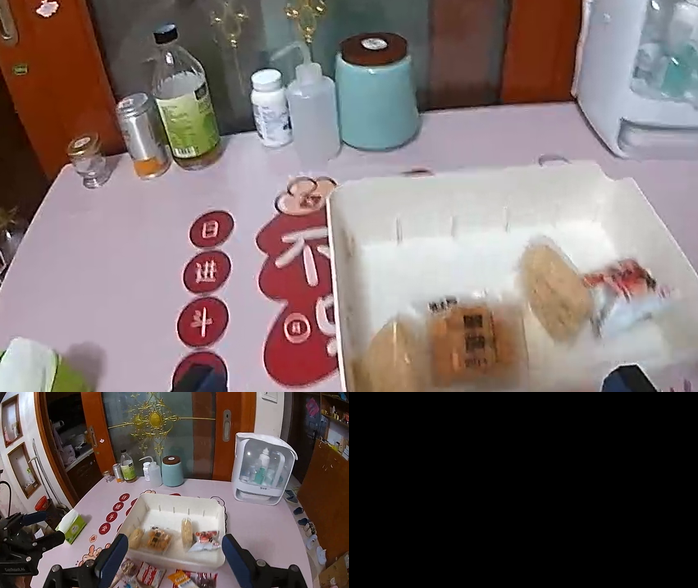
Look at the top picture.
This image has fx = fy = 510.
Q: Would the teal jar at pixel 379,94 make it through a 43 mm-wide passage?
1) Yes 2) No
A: 2
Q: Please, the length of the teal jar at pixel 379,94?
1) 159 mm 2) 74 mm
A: 1
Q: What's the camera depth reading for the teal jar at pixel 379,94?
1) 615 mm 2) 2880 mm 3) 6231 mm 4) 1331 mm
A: 1
